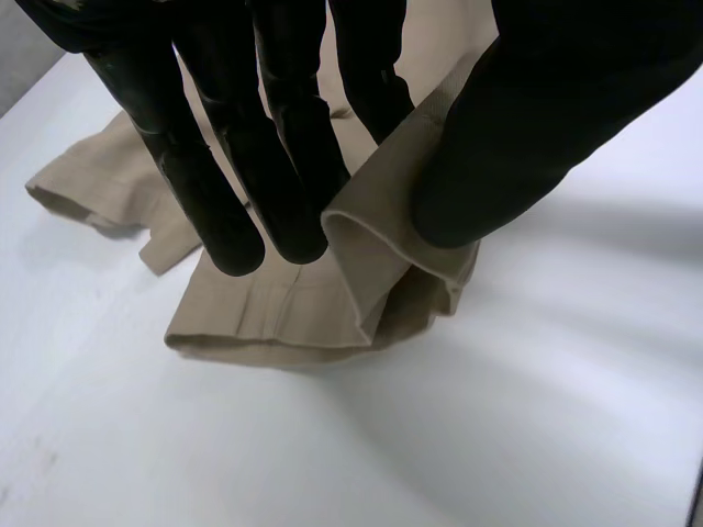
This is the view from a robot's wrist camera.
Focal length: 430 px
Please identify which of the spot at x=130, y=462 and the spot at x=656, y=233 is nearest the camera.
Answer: spot at x=656, y=233
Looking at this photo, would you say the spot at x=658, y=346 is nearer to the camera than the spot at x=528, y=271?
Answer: yes
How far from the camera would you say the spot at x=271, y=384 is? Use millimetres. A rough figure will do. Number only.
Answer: 256
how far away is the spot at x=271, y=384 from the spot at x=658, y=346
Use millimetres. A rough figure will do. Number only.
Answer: 202
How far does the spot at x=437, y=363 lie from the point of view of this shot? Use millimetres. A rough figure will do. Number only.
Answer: 233
